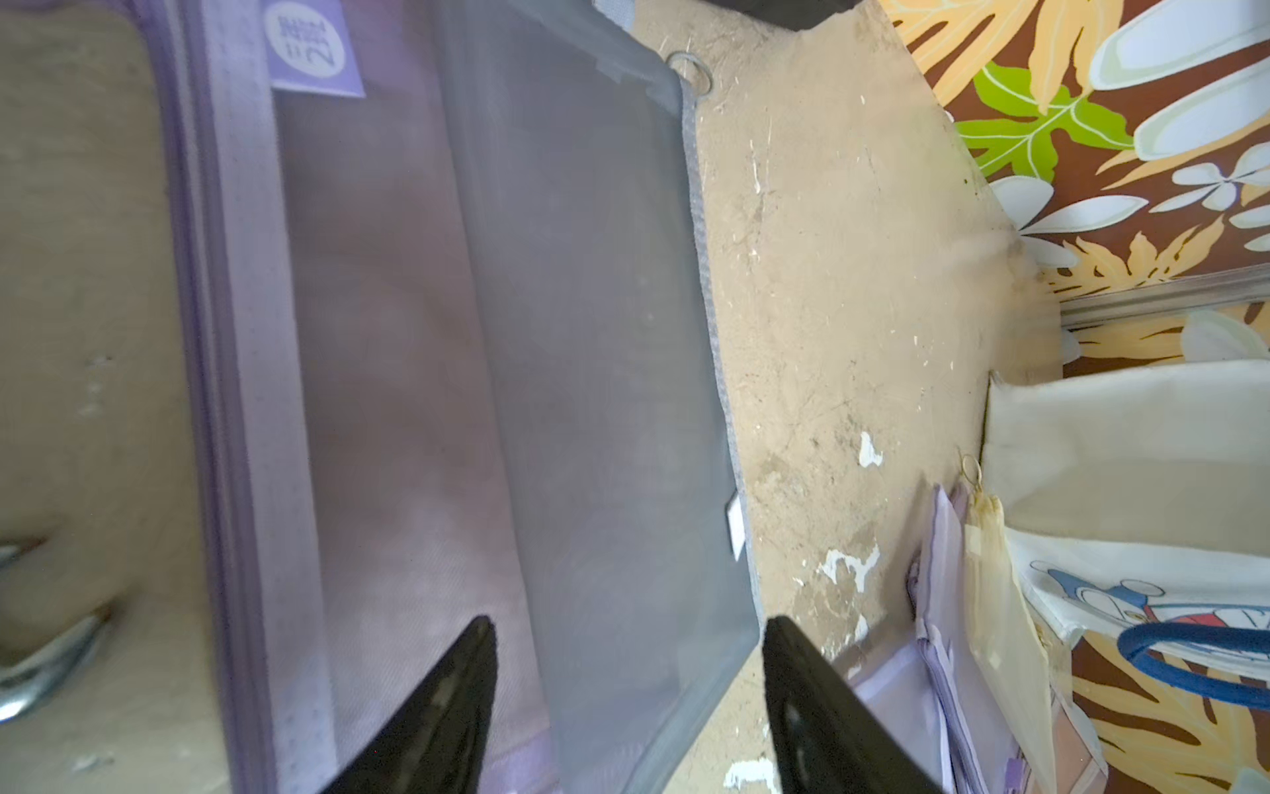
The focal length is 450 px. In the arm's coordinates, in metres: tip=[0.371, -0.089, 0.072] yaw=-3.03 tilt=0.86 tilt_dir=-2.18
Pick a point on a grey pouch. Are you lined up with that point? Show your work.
Grey pouch: pixel (605, 343)
Spot straight below the gripper: (523, 585)
Gap right in the image ≈ 0.028 m
Gap up in the image ≈ 0.076 m
Image right, in the arm's axes = (cos(yaw), sin(yaw)) = (cos(-3.03), sin(-3.03)) = (-0.994, -0.111)
Image up, in the arm's axes = (-sin(yaw), cos(yaw)) = (0.111, -0.994)
Move = gap right × image right + gap up × image up = 0.028 × (-0.994, -0.111) + 0.076 × (0.111, -0.994) = (-0.019, -0.079) m
New position = tip + move = (0.371, -0.089) + (-0.019, -0.079) = (0.352, -0.168) m
Distance to move = √((-0.019)² + (-0.079)²) = 0.081 m
Lined up (within 0.02 m)? 0.081 ≥ 0.02, so no
